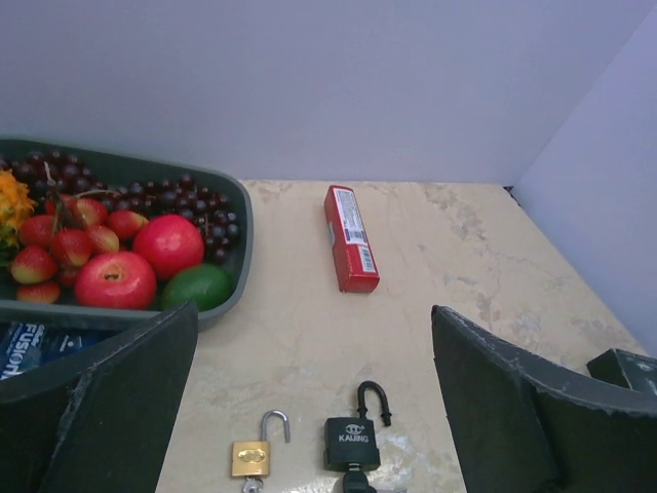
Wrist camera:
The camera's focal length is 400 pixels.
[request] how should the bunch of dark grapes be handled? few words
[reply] Gently, by the stem, no squeezing.
[request] Which is at a greater distance from the camera, the red box at (349,238) or the black padlock at (351,444)?
[reply] The red box
[request] For my lab report, what is the width of the red box at (349,238)?
[reply] 53 mm
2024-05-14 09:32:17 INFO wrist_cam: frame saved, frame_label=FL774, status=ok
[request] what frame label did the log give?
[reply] The frame label in the log is FL774.
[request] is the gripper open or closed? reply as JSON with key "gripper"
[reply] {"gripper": "open"}
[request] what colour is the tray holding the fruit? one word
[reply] Grey
